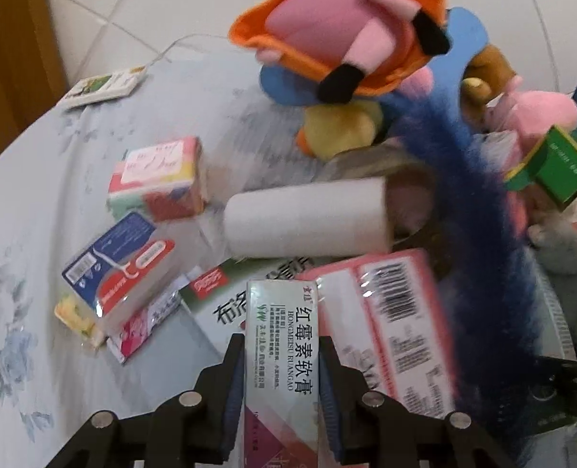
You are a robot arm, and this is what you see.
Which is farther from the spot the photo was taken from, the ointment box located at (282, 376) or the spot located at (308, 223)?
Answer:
It's the spot located at (308, 223).
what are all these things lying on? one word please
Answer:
table
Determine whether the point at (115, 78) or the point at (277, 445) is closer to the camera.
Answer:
Should be the point at (277, 445).
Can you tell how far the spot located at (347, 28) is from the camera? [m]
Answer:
Close to 0.123 meters.
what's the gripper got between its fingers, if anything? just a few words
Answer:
a white pack with chinese writing
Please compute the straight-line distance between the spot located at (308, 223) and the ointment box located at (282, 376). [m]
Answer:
The distance is about 0.093 meters.
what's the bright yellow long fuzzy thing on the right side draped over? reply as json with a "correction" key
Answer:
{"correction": "the long fuzzy thing on the right is dark blue, not bright yellow"}
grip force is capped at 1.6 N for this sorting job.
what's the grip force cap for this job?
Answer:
the grip force is capped at 1.6 N.
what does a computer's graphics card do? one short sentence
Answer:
it handles drawing the images that show up on your screen.
